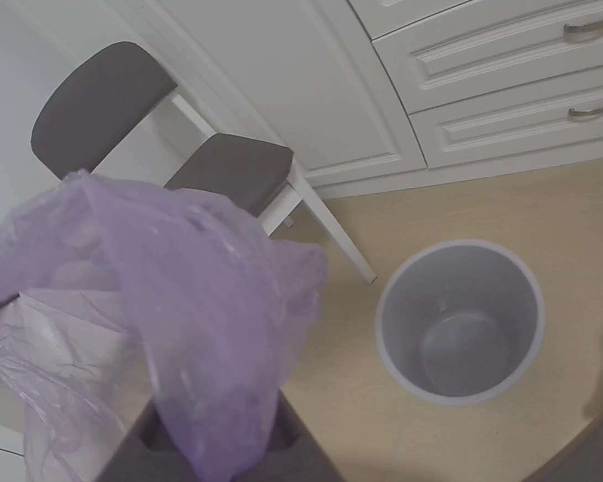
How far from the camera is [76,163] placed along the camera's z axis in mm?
518

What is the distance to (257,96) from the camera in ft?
2.10

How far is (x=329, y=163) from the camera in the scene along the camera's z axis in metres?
0.80

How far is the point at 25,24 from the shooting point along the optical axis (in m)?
0.48

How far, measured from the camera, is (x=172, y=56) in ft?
1.84

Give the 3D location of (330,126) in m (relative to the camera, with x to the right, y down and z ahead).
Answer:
(0.081, -0.275, 0.683)

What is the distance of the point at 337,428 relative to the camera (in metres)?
0.58

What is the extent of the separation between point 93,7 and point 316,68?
587 mm

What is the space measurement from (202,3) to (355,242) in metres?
0.71

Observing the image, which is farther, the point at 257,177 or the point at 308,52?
the point at 308,52

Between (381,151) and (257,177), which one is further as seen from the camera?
(381,151)

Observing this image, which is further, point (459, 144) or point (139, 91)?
point (459, 144)

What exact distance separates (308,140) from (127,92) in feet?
1.58

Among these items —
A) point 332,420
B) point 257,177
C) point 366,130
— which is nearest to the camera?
point 257,177

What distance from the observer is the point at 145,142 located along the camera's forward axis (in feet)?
3.01

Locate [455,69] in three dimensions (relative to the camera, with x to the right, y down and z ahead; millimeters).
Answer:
(310, -299, 472)

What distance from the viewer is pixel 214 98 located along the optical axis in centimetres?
67.0

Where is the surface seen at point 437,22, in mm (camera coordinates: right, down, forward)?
(259, -349, 400)

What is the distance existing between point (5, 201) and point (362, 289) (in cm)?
116.7

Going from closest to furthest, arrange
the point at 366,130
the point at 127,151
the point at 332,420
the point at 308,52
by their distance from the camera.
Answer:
1. the point at 308,52
2. the point at 332,420
3. the point at 366,130
4. the point at 127,151

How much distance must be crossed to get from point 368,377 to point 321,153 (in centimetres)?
55.9

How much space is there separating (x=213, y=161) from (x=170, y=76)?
262mm

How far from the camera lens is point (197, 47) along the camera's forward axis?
532 mm
